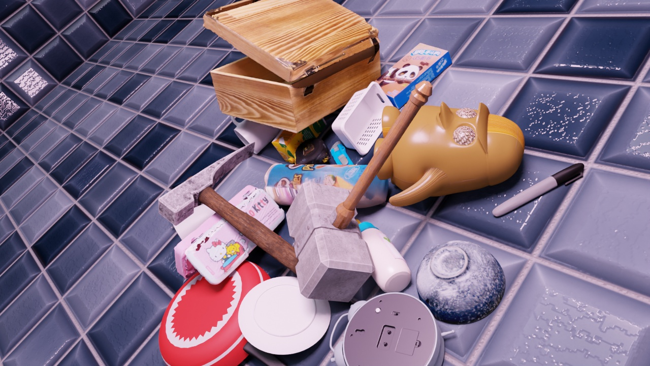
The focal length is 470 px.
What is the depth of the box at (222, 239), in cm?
79.4
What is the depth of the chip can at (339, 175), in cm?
81.6
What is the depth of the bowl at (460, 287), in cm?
60.2
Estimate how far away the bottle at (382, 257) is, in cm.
69.1
